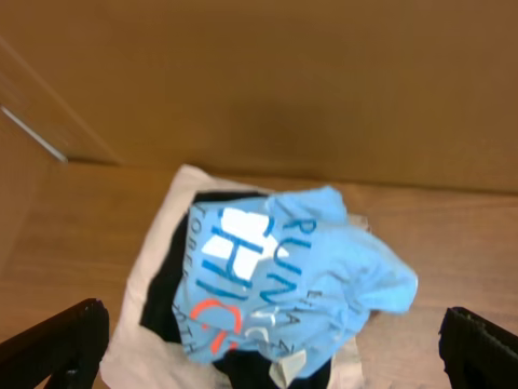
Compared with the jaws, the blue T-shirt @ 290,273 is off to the right.
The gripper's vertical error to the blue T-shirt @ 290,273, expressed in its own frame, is 14.0cm down.
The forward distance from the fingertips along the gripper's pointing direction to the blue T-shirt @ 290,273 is 19.4cm.
